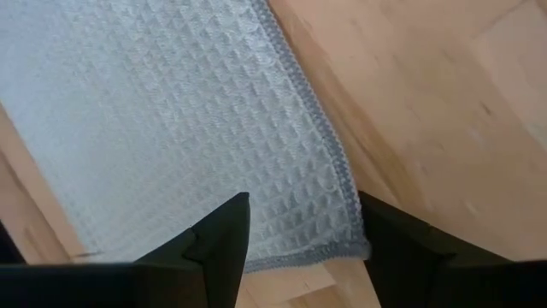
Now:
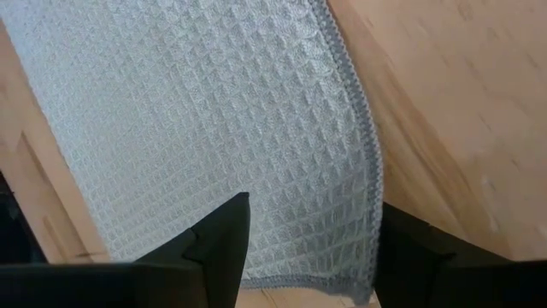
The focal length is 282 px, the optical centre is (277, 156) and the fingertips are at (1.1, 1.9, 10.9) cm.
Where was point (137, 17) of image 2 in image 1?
[95, 24]
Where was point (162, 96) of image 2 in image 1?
[126, 99]
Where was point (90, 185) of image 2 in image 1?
[68, 195]
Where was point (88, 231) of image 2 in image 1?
[69, 239]
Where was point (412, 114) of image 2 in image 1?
[351, 107]
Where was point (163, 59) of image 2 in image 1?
[123, 63]
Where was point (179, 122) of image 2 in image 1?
[144, 123]
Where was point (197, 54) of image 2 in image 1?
[154, 56]
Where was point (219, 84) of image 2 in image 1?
[175, 83]
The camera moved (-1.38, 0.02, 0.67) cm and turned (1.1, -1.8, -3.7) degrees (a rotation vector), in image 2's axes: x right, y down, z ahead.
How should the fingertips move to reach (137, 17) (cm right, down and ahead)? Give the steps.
Match in image 1: (95, 24)
Lens distortion: small
With the camera's turn undone = (95, 24) rotated by (-1.1, 1.8, 3.7) degrees = (117, 22)
Disparity in x = 117 - 137 = -20 px
Pixels from centre = 117 - 277 = -160 px
Depth = (focal length * move right - pixels from centre * move ahead) / disparity = (282 * (-1.38) - (-160) * 0.67) / (-20) = (-389.16 - (-107.2)) / (-20) = -281.96 / (-20) = 14.1 cm
Right of the camera = (x - centre x) * depth / focal length = (137 - 277) * 14.1 / 282 = -7.0 cm
Down from the camera = (y - centre y) * depth / focal length = (17 - 156) * 14.1 / 282 = -6.9 cm
From the fingertips = (right, down, depth) - fingertips = (-7.0, -6.9, 14.1) - (1.1, 1.9, 10.9) = (-8.1, -8.8, 3.2) cm
Between the fingers? no
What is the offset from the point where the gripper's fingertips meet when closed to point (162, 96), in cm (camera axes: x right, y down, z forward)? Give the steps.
Match in image 1: (126, 99)
Lens distortion: small
With the camera's turn undone = (126, 99) rotated by (-1.1, 1.8, 3.7) degrees = (141, 96)
Disparity in x = 141 - 162 = -21 px
Pixels from centre = 141 - 277 = -136 px
Depth = (focal length * move right - pixels from centre * move ahead) / disparity = (282 * (-1.38) - (-136) * 0.67) / (-21) = (-389.16 - (-91.12)) / (-21) = -298.04 / (-21) = 14.2 cm
Right of the camera = (x - centre x) * depth / focal length = (162 - 277) * 14.2 / 282 = -5.8 cm
Down from the camera = (y - centre y) * depth / focal length = (96 - 156) * 14.2 / 282 = -3.0 cm
From the fingertips = (right, down, depth) - fingertips = (-5.8, -3.0, 14.2) - (1.1, 1.9, 10.9) = (-6.9, -4.9, 3.3) cm
Between the fingers? no
